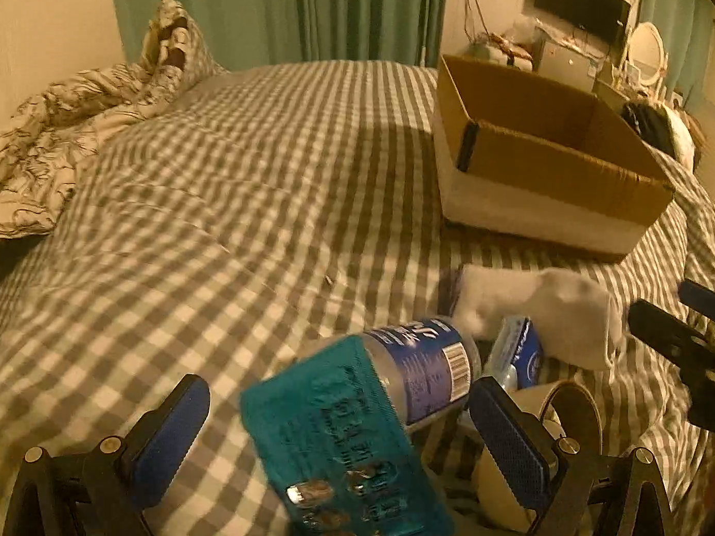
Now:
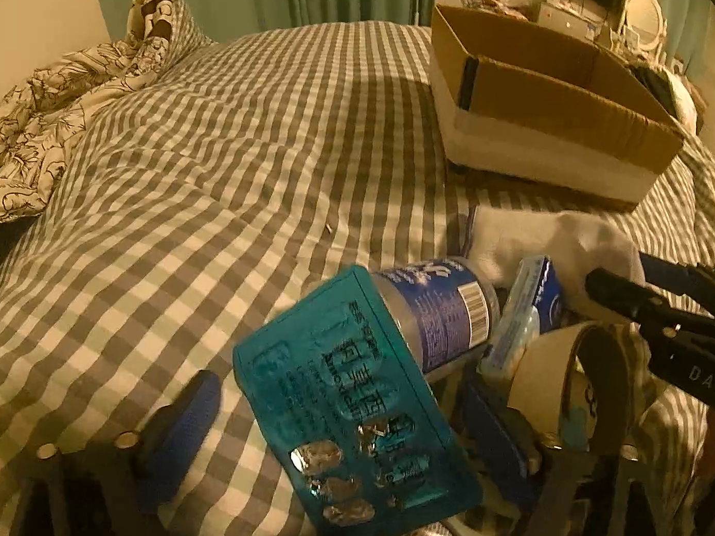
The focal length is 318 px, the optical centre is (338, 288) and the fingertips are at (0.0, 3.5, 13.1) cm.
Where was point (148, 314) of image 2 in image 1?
[164, 361]
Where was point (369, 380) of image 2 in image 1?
[359, 432]
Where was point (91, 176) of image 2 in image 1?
[102, 207]
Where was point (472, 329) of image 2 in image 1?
[454, 385]
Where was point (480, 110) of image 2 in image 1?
[478, 173]
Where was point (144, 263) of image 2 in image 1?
[159, 311]
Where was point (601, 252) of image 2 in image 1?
[579, 307]
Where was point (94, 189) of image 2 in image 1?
[107, 224]
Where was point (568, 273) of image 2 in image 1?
[548, 329]
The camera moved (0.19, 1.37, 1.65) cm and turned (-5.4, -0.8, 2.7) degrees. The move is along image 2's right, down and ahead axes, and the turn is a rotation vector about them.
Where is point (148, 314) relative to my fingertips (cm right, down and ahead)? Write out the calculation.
Same point in image 1: (164, 361)
Lens distortion: noticeable, but triangulation still works here
With the camera's turn undone = (164, 361) rotated by (5.4, 0.8, -2.7) degrees = (176, 337)
Shift in x = 176 - 148 = 28 px
Pixels from centre = 176 - 338 = -162 px
Depth = (focal length * move right - pixels from centre * move ahead) / shift = (318 * 0.19 - (-162) * 1.65) / 28 = (60.42 - (-267.3)) / 28 = 327.72 / 28 = 11.7 cm
Right of the camera ~ -8.0 cm
Down from the camera ~ 1.1 cm
Offset = (right, down, depth) - fingertips = (-8.0, 1.1, 11.7) - (0.0, 3.5, 13.1) = (-8.0, -2.4, -1.4) cm
Would closing now pinch that exact spot? no
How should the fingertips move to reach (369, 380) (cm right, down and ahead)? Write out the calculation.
Same point in image 1: (359, 432)
Lens distortion: too large to triangulate
Estimated depth ~ 9.8 cm
Right of the camera = (x - centre x) * depth / focal length = (369 - 338) * 9.8 / 318 = 1.0 cm
Down from the camera = (y - centre y) * depth / focal length = (380 - 288) * 9.8 / 318 = 2.8 cm
Offset = (right, down, depth) - fingertips = (1.0, 2.8, 9.8) - (0.0, 3.5, 13.1) = (1.0, -0.7, -3.3) cm
Would closing now pinch that exact spot? maybe
